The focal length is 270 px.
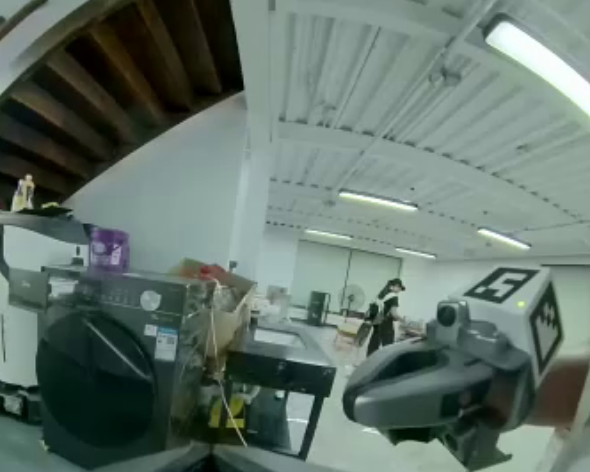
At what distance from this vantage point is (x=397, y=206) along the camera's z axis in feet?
14.954

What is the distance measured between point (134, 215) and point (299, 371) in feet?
6.683

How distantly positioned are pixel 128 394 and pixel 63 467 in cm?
61.3

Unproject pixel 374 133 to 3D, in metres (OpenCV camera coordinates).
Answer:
(0.942, -1.199, 3.321)

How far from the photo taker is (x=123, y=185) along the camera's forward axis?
2260 mm

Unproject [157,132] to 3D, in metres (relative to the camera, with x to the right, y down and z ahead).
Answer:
(-1.220, -1.057, 2.350)

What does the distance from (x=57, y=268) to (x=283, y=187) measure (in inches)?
180.57

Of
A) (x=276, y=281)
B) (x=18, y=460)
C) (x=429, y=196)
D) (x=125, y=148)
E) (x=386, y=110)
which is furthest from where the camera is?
(x=276, y=281)

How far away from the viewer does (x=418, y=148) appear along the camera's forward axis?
3436 millimetres

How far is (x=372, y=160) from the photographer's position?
155.02 inches

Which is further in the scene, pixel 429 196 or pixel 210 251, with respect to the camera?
pixel 429 196

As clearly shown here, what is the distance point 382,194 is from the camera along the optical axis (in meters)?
4.918

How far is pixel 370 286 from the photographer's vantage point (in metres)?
6.035

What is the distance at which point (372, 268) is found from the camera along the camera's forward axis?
6.128 metres

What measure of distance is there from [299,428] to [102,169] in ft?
9.465

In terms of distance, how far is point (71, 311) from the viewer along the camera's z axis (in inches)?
27.15

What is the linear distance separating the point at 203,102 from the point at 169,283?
7.253 feet

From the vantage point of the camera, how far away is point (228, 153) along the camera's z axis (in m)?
2.487

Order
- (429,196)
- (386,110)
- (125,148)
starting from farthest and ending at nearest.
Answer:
(429,196) > (386,110) > (125,148)

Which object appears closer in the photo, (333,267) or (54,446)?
(54,446)

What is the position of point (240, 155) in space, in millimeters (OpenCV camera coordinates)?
(-468, -760, 2512)

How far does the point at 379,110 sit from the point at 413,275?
4221 millimetres
